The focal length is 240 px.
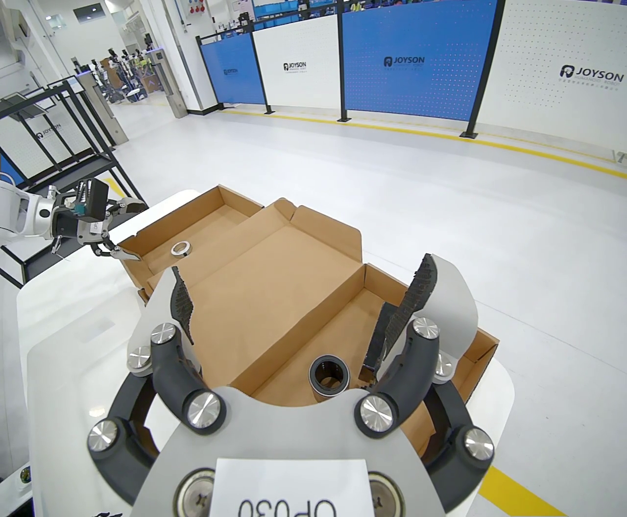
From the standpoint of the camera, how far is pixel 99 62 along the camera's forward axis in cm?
364.2

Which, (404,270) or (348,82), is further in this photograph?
(348,82)

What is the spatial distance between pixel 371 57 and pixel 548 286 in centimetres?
233.4

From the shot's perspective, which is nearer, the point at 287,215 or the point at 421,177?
the point at 287,215

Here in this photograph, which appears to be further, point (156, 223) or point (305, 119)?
point (305, 119)

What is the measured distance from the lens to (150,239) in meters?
0.61

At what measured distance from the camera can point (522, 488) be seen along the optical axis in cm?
61.9

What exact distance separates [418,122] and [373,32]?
918 millimetres

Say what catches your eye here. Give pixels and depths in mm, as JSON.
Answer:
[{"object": "black sleeve", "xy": [328, 374], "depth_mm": 323}]

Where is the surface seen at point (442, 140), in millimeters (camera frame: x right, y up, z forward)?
(1315, 1105, 2098)

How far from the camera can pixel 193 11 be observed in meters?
3.13

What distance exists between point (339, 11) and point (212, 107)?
2815 millimetres

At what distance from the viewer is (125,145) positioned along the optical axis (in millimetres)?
3775

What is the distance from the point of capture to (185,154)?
3.01 metres

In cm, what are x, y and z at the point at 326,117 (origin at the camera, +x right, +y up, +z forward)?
(31.4, 175.7, 285.3)

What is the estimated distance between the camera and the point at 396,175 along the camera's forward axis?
185.7 cm

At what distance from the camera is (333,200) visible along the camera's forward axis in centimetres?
179.9

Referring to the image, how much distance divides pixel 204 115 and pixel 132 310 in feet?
15.32
